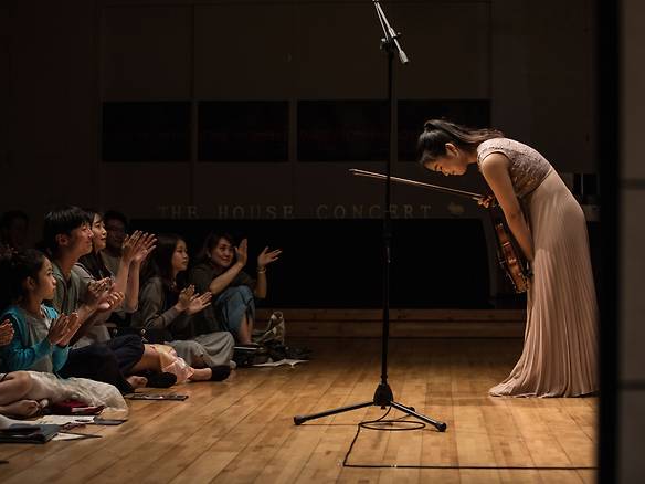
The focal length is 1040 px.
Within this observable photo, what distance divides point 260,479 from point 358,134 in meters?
7.96

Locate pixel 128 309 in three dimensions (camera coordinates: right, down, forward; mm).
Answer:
(-1066, 374, 5683)

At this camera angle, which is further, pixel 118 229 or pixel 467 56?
pixel 467 56

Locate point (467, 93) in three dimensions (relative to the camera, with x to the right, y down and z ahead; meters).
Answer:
(1.52, -1.55, 10.82)

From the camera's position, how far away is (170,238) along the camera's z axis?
642 cm

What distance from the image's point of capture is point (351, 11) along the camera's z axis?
1096 centimetres

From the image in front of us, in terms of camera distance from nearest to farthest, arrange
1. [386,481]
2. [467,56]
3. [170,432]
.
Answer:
1. [386,481]
2. [170,432]
3. [467,56]

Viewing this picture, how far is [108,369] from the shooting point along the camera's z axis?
196 inches

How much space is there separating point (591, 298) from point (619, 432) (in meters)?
3.55

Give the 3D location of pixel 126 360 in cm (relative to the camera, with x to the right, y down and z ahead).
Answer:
(-101, 61, 534)

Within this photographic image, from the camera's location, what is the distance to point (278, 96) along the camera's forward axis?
1099 centimetres

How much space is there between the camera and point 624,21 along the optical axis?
1.74m

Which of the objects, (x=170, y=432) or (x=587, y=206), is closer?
(x=170, y=432)

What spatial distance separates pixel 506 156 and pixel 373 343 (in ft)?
11.4

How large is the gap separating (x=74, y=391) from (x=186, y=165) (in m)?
6.76

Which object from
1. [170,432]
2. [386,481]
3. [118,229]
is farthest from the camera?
[118,229]

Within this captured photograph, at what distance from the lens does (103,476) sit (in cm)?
321

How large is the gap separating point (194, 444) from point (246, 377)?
7.46ft

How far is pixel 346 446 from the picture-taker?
3738mm

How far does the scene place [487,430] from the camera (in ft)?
13.5

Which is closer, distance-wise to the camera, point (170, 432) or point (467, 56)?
point (170, 432)

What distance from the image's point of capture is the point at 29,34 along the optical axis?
11.0 metres

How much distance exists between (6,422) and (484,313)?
5.49 m
